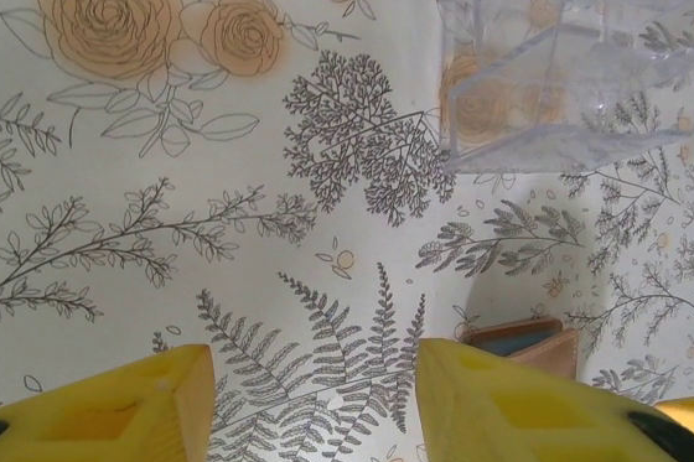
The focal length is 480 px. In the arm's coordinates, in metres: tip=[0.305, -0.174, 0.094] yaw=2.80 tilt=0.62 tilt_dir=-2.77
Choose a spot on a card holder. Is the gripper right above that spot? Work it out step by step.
Card holder: at (540, 343)
Spot straight below the gripper: (204, 279)
Error right in the picture ≈ 0.147 m
Error up in the picture ≈ -0.045 m
Picture right, in the arm's axes = (cos(yaw), sin(yaw)) = (cos(2.80), sin(2.80)) = (-0.942, 0.335)
Picture up, in the arm's axes = (-sin(yaw), cos(yaw)) = (-0.335, -0.942)
Move = error right × picture right + error up × picture up = 0.147 × (-0.942, 0.335) + (-0.045) × (-0.335, -0.942) = (-0.123, 0.092) m
New position = tip + move = (0.305, -0.174) + (-0.123, 0.092) = (0.182, -0.082) m
Length of the move = √((-0.123)² + 0.092²) = 0.154 m
Lined up (within 0.02 m)? 0.154 ≥ 0.02, so no
